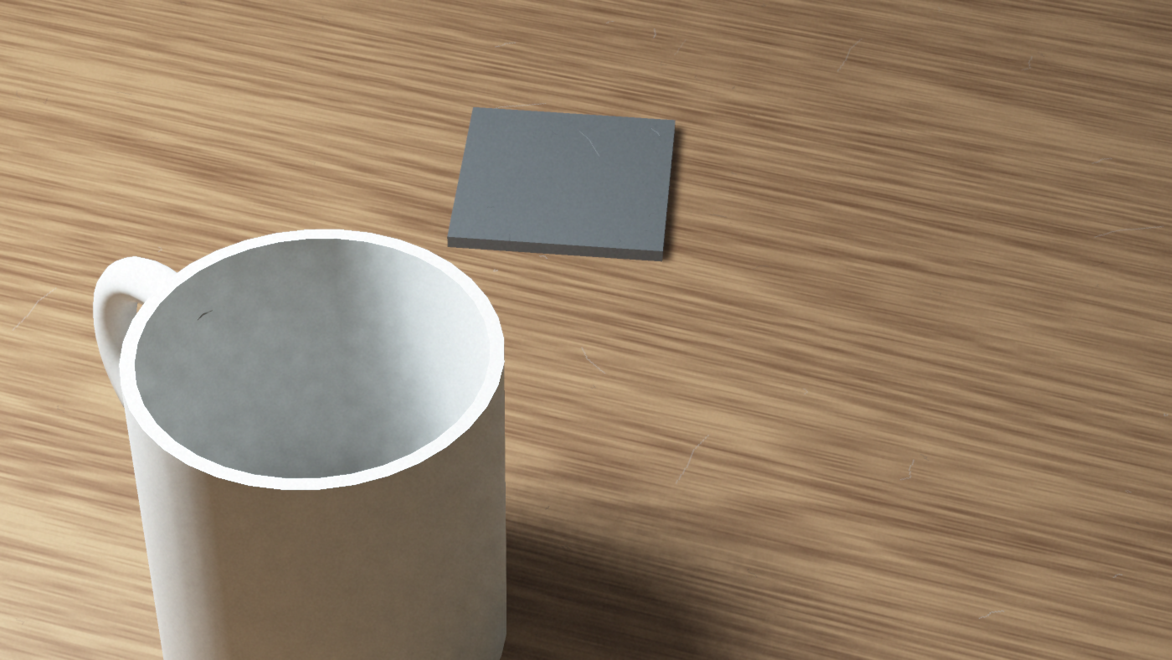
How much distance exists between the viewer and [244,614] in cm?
49.5

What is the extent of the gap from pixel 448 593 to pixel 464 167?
194 mm

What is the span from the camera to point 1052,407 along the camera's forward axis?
60.9 centimetres

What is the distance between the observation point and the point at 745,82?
709mm

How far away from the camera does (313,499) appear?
0.47m

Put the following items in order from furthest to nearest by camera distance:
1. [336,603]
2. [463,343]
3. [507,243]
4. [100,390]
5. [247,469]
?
[507,243] → [100,390] → [247,469] → [463,343] → [336,603]

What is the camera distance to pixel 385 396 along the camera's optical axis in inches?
21.75

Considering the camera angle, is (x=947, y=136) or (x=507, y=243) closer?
(x=507, y=243)

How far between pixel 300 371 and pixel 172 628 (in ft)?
0.22

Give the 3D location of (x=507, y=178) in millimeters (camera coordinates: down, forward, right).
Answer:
(-42, 668, -22)

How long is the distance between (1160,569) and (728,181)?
0.17 metres

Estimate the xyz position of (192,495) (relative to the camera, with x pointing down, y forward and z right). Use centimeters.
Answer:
(3.3, 47.7, -7.7)

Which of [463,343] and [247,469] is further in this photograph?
[247,469]

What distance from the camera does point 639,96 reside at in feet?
2.31

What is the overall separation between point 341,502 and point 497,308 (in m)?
0.17

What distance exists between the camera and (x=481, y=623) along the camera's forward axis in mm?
524

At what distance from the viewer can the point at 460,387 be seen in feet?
1.75

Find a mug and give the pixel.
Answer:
(315,403)
